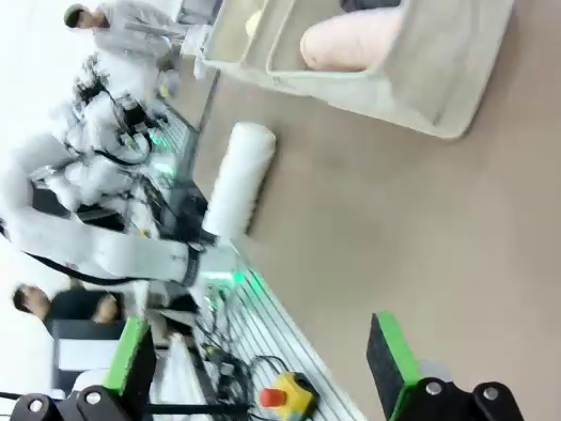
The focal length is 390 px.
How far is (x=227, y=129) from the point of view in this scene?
972mm

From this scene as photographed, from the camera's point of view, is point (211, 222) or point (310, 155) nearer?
point (310, 155)

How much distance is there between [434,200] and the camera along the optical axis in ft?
1.277

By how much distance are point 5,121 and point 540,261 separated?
5394 mm

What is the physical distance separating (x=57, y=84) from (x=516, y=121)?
16.798 ft

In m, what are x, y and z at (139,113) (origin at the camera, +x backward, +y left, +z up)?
(-1.059, 0.406, 0.284)

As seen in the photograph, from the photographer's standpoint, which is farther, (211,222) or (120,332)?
(120,332)

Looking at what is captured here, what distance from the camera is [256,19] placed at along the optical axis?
77.2 centimetres

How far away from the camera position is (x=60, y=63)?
406.5cm

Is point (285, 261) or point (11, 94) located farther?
point (11, 94)

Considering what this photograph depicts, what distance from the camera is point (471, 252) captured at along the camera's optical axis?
1.107 ft

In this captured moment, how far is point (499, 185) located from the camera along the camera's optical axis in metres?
0.323

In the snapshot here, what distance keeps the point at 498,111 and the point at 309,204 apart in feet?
1.047

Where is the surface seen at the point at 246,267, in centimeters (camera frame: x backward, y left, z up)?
(-103.4, 9.1, -15.3)

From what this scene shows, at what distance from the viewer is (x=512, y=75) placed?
0.322 m

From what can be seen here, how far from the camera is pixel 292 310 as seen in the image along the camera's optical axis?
1.884 feet

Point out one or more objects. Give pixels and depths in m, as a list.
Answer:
- white towel (239, 178): 0.686 m
- pink towel (349, 40): 0.436 m

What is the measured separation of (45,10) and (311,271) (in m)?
4.908
